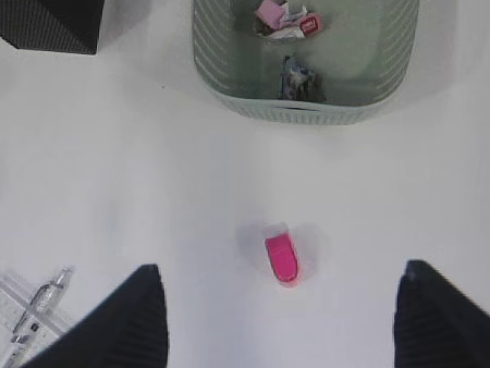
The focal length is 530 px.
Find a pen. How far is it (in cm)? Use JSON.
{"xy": [46, 299], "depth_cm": 41.8}
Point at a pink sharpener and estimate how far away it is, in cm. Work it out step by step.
Location: (281, 250)
Endpoints: (276, 236), (291, 284)
Size in the image = sqrt((291 - 276)^2 + (284 - 236)^2) = 50 px
Physical size: about 3.8 cm
Distance = focal length * physical size / size in the image = 530 * 3.8 / 50 = 40.3 cm
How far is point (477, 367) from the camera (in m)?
0.077
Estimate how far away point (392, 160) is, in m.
0.433
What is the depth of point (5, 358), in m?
0.409
